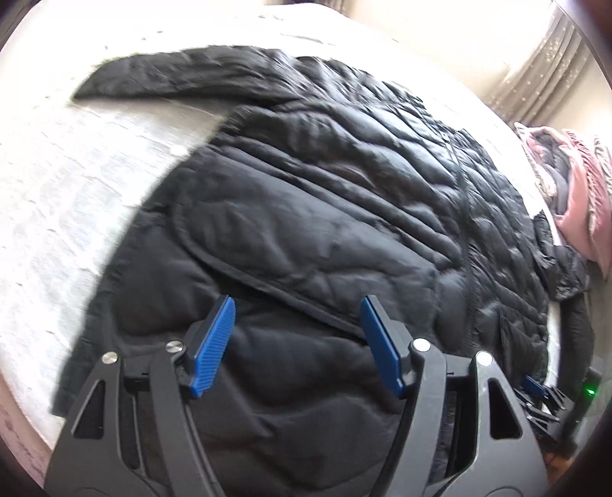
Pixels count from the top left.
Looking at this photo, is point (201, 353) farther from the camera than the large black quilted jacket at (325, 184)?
No
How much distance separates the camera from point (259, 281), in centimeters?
13.9 cm
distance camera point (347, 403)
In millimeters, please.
118 mm
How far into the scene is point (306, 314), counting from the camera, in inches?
5.4 in
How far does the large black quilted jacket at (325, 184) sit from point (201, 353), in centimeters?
15.8 cm
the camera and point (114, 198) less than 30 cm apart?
Yes
